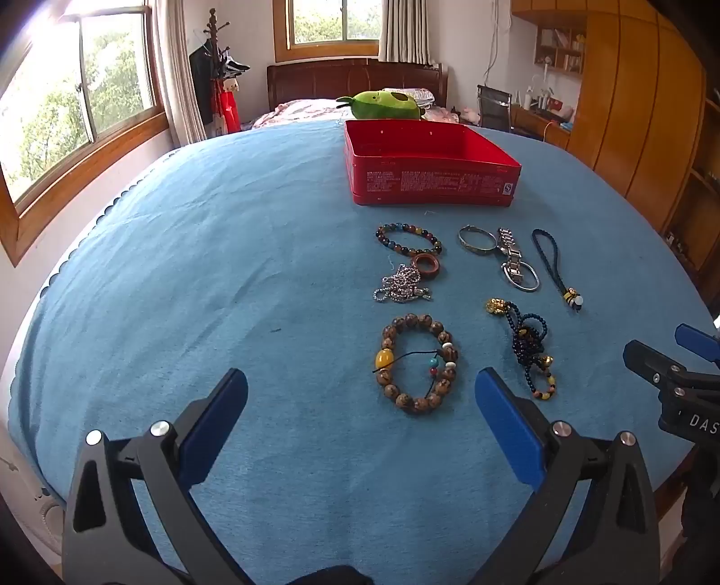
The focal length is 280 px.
Relative to the camera, the spot at pixel 229,199 sits at a depth of 15.0 inches.
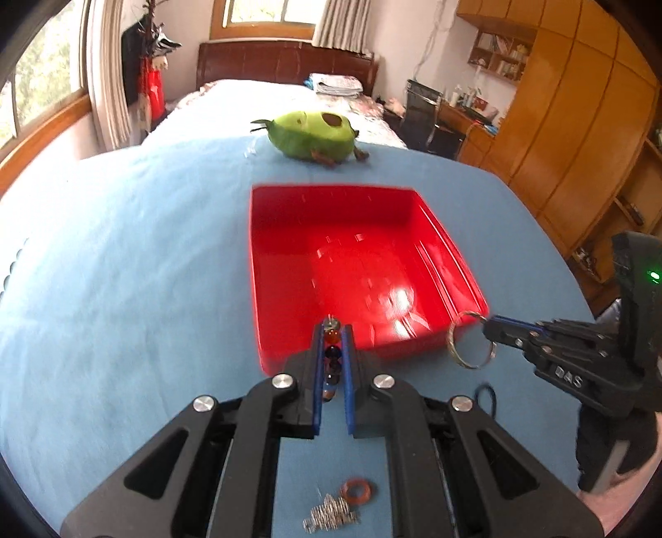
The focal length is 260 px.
Relative to the camera, the spot at pixel 315,472 sits at a depth of 7.0 inches.
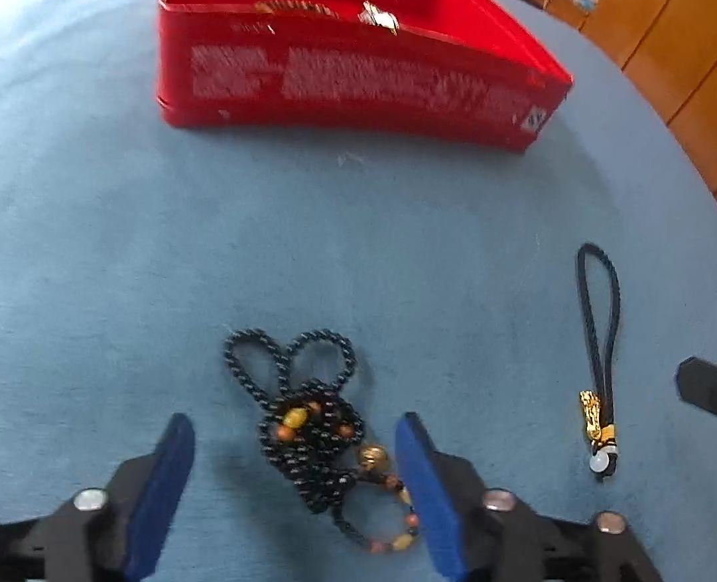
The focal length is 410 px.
Relative to the camera, the spot at pixel 114,470 sits at a depth of 4.2 inches.
